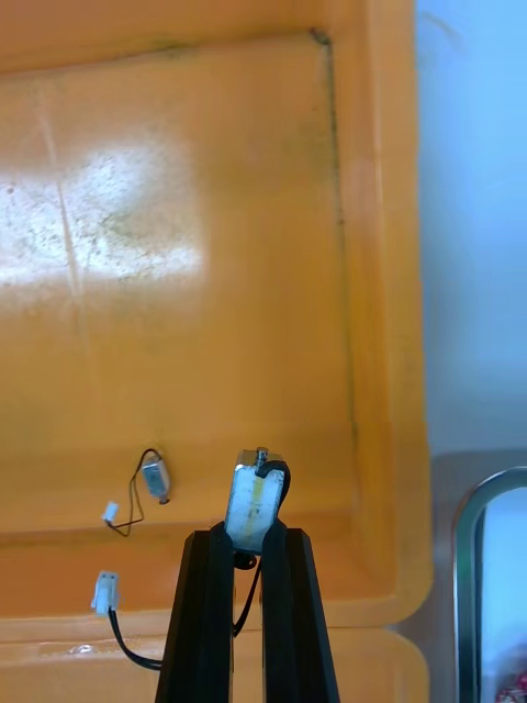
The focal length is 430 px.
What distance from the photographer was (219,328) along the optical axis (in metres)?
0.246

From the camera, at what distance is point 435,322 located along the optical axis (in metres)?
0.241

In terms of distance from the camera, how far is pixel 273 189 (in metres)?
0.230

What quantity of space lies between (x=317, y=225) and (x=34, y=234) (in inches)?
6.21

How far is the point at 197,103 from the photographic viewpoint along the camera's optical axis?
0.223m

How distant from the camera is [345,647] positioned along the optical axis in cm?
21.0

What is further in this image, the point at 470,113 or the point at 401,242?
the point at 470,113

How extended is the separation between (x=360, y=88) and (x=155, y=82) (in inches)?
4.37

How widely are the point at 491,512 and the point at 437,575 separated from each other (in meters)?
0.055

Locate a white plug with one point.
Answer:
(107, 593)

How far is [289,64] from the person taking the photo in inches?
8.52

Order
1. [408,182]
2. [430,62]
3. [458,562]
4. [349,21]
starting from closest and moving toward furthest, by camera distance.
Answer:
[408,182], [349,21], [430,62], [458,562]

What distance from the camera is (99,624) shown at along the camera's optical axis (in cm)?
21.6

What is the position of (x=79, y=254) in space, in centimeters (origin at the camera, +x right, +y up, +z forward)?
(-9.7, 4.9, 24.2)

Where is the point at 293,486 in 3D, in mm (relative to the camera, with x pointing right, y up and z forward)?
(25, -89, 264)

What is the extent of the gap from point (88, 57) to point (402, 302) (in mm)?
199

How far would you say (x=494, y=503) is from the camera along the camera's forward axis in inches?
10.18
